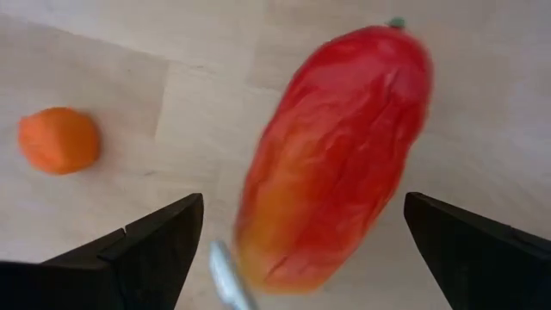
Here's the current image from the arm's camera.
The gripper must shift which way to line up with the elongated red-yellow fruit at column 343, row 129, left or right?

Right.

